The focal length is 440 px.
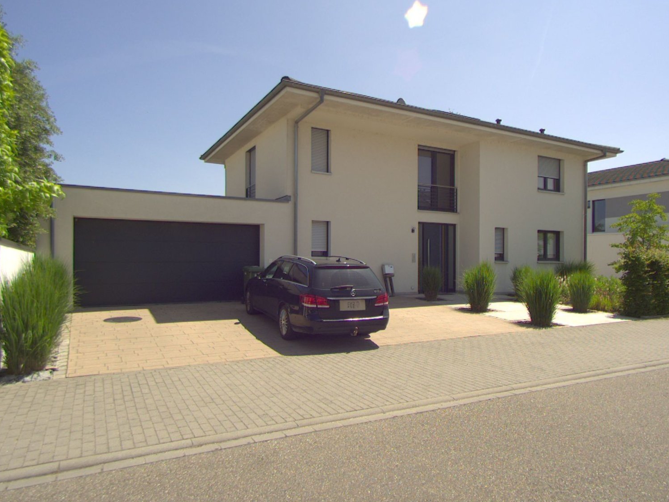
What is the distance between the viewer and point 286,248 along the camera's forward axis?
13557 mm

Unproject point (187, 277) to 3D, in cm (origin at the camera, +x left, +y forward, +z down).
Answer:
(419, 1250, 74)

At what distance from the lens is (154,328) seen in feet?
29.1

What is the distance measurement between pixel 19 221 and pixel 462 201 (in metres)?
13.8

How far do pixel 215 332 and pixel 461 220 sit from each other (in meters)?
11.1

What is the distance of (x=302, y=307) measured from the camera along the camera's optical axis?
7385mm

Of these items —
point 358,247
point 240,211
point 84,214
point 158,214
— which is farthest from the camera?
point 358,247

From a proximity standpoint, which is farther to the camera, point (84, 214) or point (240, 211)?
point (240, 211)

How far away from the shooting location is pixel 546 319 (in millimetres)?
10899

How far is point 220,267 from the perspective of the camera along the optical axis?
13.0 m

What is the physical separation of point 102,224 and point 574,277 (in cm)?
1348

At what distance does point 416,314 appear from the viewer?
1131 centimetres

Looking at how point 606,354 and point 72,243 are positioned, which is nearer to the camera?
point 606,354

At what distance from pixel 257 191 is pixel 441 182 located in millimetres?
7334

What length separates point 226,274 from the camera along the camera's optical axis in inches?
513

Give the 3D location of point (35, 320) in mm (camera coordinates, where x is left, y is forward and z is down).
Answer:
(3974, 5770, 883)

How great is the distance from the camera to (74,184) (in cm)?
1073

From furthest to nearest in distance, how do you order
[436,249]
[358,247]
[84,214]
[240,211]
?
[436,249], [358,247], [240,211], [84,214]

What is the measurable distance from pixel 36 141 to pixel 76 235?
2832 mm

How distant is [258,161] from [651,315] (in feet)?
42.1

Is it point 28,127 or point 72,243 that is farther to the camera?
point 72,243

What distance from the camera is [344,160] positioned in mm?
14628

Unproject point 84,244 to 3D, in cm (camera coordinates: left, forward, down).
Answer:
(646, 1124, -17)
